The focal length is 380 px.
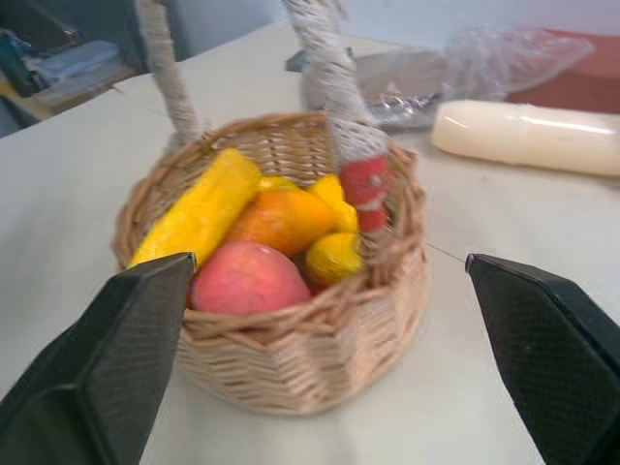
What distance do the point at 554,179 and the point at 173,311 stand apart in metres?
0.404

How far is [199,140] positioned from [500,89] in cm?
37.6

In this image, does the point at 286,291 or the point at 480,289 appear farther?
the point at 286,291

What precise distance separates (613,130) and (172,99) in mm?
382

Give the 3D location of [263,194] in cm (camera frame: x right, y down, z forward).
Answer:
(-2.8, -2.6, 26.5)

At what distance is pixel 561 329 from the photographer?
0.065m

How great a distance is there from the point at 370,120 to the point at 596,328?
0.348ft

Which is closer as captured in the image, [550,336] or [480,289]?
[550,336]

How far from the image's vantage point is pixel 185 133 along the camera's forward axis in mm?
282

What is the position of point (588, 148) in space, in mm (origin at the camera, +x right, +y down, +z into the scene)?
(264, -77, 351)

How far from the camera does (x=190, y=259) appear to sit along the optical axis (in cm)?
10.1

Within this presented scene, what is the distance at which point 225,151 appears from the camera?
10.08 inches

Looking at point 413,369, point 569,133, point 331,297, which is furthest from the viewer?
point 569,133

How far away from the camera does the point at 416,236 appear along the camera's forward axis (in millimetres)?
187

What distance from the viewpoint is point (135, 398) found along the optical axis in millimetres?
67

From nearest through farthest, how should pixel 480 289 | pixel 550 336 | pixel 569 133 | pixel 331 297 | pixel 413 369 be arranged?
pixel 550 336
pixel 480 289
pixel 331 297
pixel 413 369
pixel 569 133

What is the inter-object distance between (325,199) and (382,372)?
0.417 ft

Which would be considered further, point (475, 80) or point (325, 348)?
point (475, 80)

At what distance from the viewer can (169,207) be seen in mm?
272

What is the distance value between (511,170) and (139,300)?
407 mm

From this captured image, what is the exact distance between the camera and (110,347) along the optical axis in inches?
2.36

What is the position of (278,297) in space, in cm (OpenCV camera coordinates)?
(-1.3, 3.4, 19.5)

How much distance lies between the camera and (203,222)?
0.716 feet
